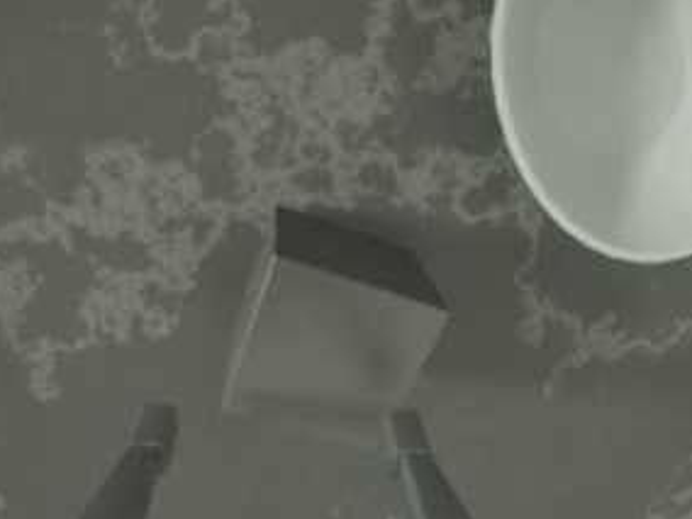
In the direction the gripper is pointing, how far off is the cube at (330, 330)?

About 0.014 meters

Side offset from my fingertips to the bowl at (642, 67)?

0.138 meters to the right

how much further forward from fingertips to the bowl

About 0.066 meters

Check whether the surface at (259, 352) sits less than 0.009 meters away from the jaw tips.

Nope

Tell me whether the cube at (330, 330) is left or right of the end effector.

Right

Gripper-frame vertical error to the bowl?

0.112 meters up

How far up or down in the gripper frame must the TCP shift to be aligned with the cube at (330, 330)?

0.024 meters up

